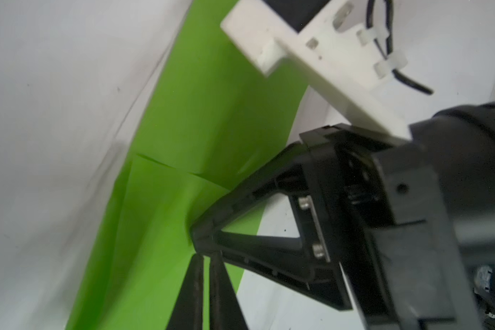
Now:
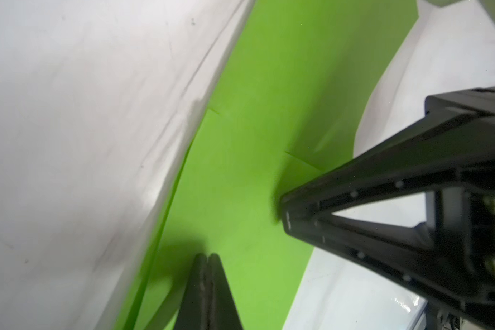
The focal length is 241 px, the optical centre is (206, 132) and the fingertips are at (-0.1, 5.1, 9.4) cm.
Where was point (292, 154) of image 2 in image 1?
[206, 178]
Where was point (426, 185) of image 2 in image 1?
[264, 194]
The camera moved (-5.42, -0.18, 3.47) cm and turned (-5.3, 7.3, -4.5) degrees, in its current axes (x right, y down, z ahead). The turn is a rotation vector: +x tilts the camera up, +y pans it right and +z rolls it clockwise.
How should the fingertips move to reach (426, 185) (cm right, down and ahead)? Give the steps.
In image 1: (264, 194)
Lens distortion: small
Corrected for the turn = (264, 194) rotated by (5.3, -7.3, 4.5) degrees = (228, 173)
Shift in x = 228 − 426 = -198 px
Pixels from centre = 228 − 206 = 22 px
Depth = (focal length × move right − pixels from centre × move ahead) / shift = (241 × (-5.42) − 22 × 3.47) / (-198) = (-1306.22 − 76.34) / (-198) = -1382.56 / (-198) = 7.0 cm
Right of the camera = (x − centre x) × depth / focal length = (426 − 206) × 7.0 / 241 = 6.4 cm
Down from the camera = (y − centre y) × depth / focal length = (185 − 132) × 7.0 / 241 = 1.5 cm
From the fingertips = (right, down, depth) − fingertips = (6.4, 1.5, 7.0) − (-0.1, 5.1, 9.4) = (6.5, -3.6, -2.4) cm
Would the fingertips close on that exact spot? no
